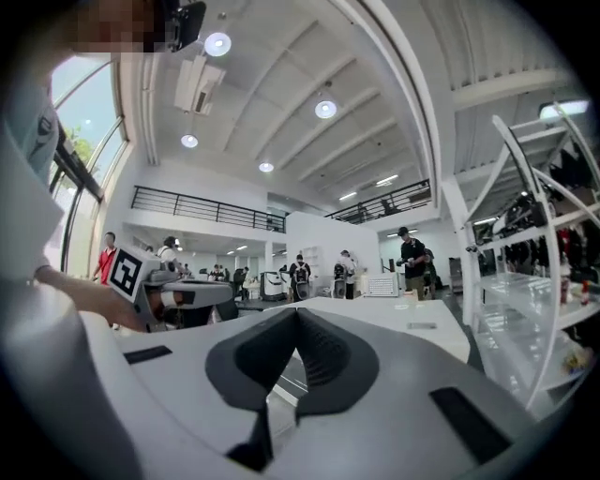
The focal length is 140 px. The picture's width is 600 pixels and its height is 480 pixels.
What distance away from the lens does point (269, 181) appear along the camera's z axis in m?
5.953

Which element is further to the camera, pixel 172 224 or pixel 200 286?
pixel 172 224

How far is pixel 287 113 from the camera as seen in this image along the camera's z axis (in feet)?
11.705

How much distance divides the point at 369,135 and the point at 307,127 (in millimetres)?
2142

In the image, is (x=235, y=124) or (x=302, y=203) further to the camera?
(x=302, y=203)

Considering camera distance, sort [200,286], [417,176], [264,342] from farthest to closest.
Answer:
[417,176] > [200,286] > [264,342]

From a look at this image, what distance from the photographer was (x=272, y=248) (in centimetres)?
575.1

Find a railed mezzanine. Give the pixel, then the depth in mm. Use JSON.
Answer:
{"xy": [201, 207], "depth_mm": 4240}

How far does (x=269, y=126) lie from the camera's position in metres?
4.068

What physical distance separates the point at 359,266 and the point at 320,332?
3.774m

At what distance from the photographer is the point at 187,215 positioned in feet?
12.902

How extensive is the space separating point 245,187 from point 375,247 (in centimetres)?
529.4

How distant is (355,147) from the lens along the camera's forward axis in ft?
14.825

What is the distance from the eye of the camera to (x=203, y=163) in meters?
4.398

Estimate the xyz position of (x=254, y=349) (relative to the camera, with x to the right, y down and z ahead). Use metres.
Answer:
(-0.024, 0.059, 0.063)

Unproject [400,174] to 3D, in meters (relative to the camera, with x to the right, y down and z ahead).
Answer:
(4.256, -2.672, 4.898)

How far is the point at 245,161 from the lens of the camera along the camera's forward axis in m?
5.490

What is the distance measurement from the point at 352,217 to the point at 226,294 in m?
5.582
